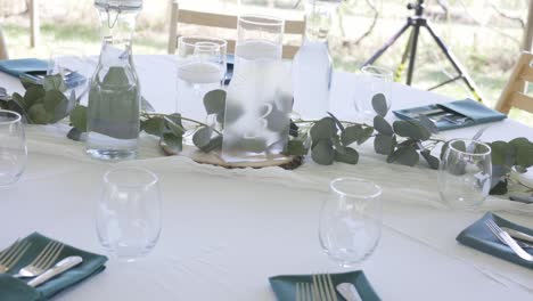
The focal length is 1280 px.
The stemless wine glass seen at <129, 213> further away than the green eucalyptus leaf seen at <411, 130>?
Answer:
no
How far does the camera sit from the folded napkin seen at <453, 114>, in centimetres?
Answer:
263.0 centimetres
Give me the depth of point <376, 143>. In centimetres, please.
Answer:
232.4 centimetres
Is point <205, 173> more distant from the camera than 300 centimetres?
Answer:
no
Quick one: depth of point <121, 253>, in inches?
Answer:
74.5 inches
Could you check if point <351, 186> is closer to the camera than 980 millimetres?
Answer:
no
